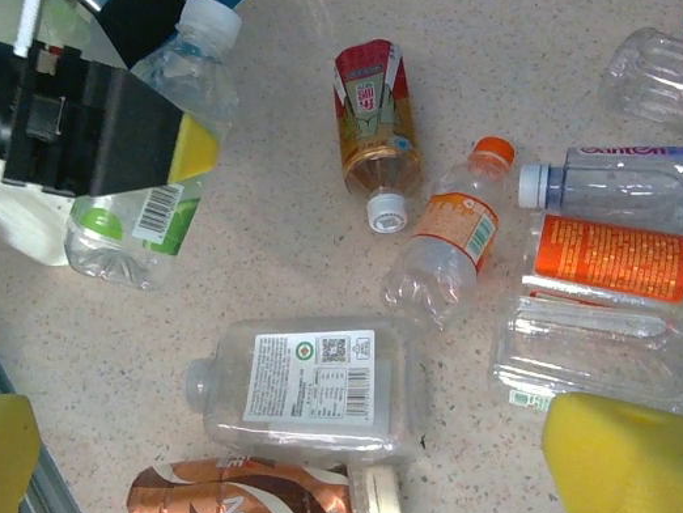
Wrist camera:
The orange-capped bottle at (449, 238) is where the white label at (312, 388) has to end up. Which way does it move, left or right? right
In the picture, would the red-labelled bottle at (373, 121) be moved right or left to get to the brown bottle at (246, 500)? left
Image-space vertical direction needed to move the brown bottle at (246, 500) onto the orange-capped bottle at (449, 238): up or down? up
